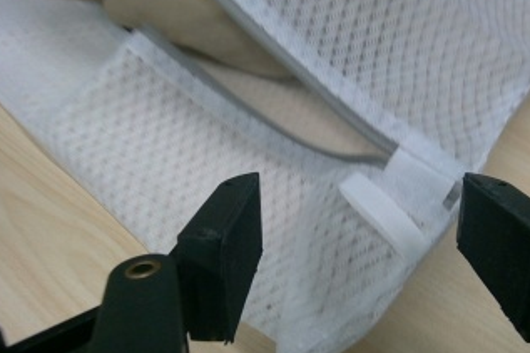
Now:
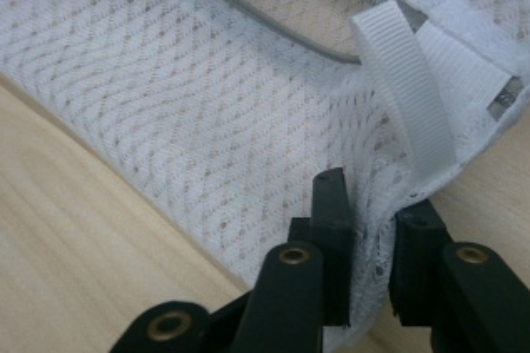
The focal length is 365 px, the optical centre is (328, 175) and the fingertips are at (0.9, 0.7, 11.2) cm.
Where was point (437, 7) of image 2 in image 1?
[404, 139]
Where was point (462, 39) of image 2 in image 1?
[422, 159]
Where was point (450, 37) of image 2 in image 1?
[414, 158]
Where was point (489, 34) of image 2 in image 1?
[438, 156]
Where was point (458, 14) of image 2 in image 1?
[418, 143]
